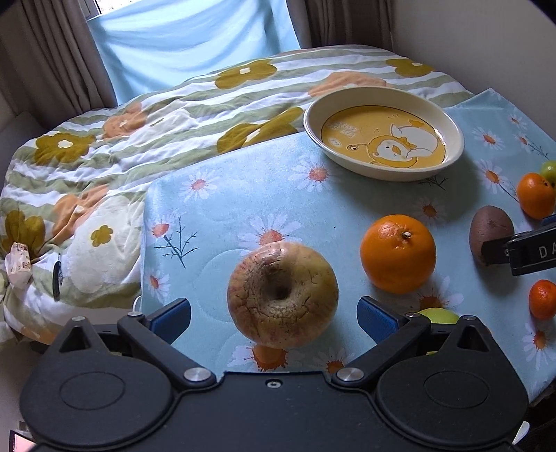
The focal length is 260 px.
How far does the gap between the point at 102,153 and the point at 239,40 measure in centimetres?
99.4

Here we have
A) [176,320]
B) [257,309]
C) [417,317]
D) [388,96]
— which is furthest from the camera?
[388,96]

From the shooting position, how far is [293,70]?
868 mm

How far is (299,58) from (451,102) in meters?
0.66

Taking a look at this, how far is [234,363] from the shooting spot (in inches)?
7.23

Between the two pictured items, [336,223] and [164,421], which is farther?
[336,223]

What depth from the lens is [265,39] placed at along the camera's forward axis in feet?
3.87

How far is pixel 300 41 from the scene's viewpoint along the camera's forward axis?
1166mm

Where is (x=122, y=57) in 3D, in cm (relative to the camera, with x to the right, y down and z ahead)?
(-86.6, -105.2, 101.2)

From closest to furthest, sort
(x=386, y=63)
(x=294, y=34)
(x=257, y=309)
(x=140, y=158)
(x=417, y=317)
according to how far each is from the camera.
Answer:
(x=417, y=317)
(x=257, y=309)
(x=140, y=158)
(x=386, y=63)
(x=294, y=34)

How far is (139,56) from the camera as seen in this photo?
1051 mm

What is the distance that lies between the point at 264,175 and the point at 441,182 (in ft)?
0.67

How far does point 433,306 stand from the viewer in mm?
175

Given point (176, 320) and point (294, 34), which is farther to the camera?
point (294, 34)

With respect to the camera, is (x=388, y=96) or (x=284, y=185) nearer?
(x=284, y=185)

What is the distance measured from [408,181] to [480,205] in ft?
0.29

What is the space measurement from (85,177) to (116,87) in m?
0.84

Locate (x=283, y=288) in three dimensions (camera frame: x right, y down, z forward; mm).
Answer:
(6, 27, 149)

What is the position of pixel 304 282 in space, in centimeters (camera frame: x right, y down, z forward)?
(1.8, 2.4, 14.8)

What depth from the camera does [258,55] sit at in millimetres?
1241

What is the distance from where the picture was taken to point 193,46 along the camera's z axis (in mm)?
1109

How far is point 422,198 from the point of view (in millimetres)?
233

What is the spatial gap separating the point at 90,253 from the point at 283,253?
1.911 ft
